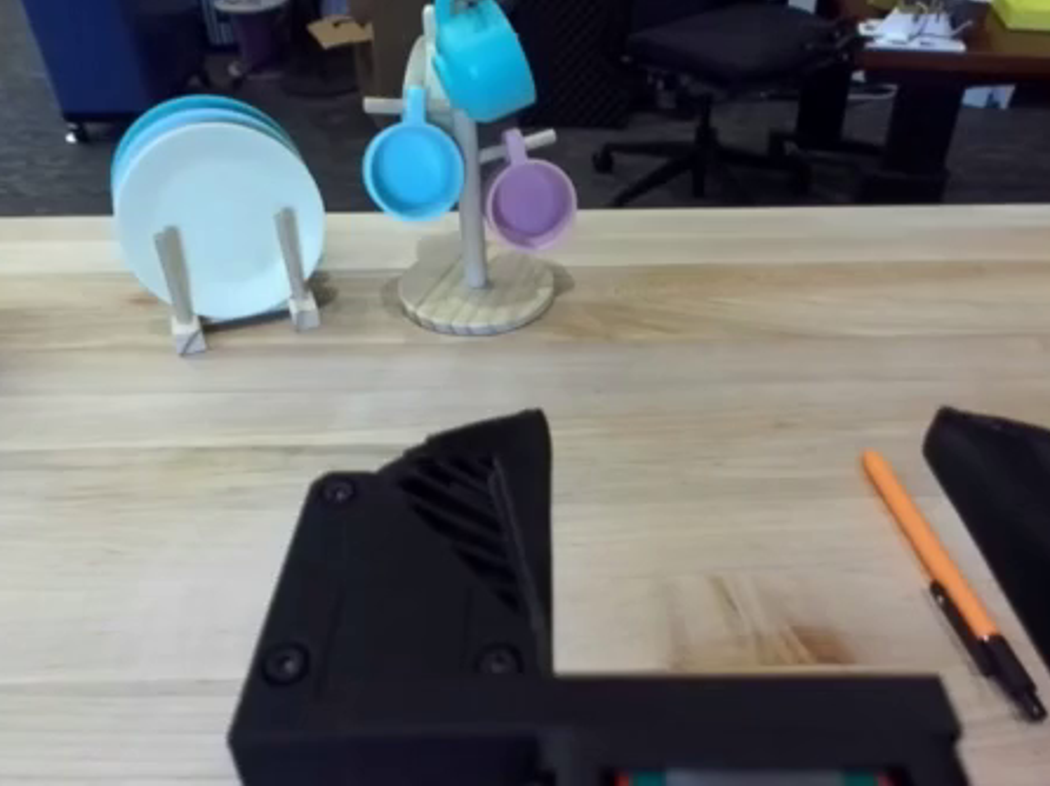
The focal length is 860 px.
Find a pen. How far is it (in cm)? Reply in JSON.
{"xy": [964, 610], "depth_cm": 34.9}
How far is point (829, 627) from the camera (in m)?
0.352
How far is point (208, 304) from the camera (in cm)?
51.9
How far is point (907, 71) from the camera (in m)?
1.348
